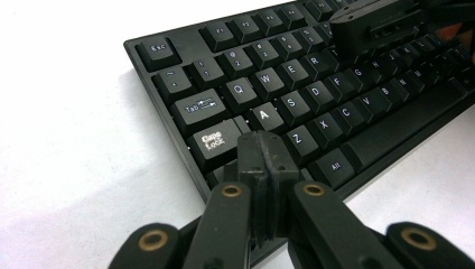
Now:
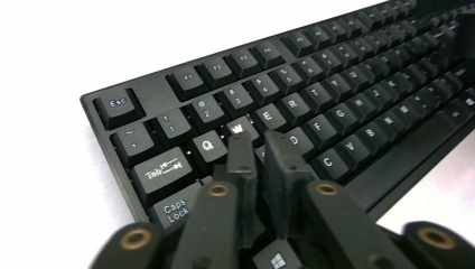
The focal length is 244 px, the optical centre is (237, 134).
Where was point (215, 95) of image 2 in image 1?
[245, 49]
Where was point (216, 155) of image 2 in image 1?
[247, 97]
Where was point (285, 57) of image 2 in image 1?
[307, 21]
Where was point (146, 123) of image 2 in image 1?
[183, 68]
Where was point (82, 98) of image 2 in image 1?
[125, 43]
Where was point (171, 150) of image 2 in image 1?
[207, 91]
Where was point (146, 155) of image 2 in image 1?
[185, 93]
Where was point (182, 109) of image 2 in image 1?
[214, 58]
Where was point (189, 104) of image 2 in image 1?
[221, 55]
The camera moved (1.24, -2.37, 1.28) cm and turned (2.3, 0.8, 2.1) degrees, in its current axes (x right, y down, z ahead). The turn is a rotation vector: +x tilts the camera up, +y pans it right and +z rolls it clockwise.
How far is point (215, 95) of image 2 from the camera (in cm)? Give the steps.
Match in image 1: (245, 49)
Lens distortion: small
Corrected for the turn = (245, 49) rotated by (-2.3, -0.8, -2.1) degrees = (239, 60)
Disparity in y = 60 - 95 = -35 px
Pixels from centre = 60 - 134 = -74 px
Depth = (focal length × move down - pixels from centre × move ahead) / disparity = (244 × (-2.37) - (-74) × 1.28) / (-35) = (-578.28 - (-94.72)) / (-35) = -483.56 / (-35) = 13.8 cm
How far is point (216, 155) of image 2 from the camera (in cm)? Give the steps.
Match in image 1: (247, 97)
Lens distortion: small
Corrected for the turn = (247, 97) rotated by (-2.3, -0.8, -2.1) degrees = (242, 107)
Disparity in y = 107 - 155 = -48 px
Pixels from centre = 107 - 134 = -27 px
Depth = (focal length × move down - pixels from centre × move ahead) / disparity = (244 × (-2.37) - (-27) × 1.28) / (-48) = (-578.28 - (-34.56)) / (-48) = -543.72 / (-48) = 11.3 cm
